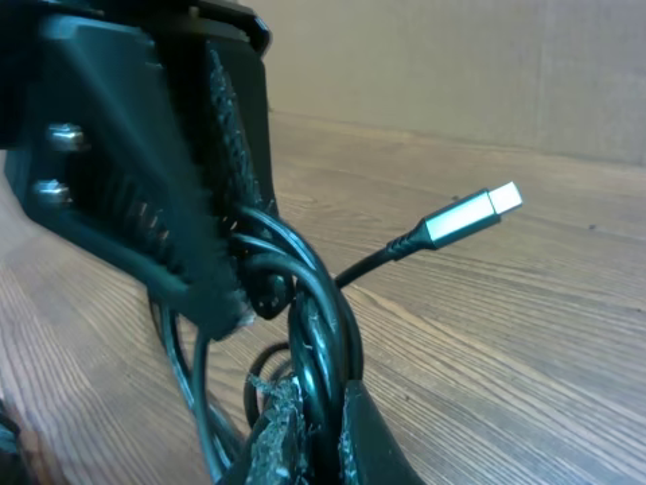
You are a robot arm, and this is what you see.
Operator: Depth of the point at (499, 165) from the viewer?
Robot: 66.8 cm
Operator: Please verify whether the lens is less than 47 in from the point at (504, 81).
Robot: yes
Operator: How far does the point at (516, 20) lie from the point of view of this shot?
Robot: 59.3 cm
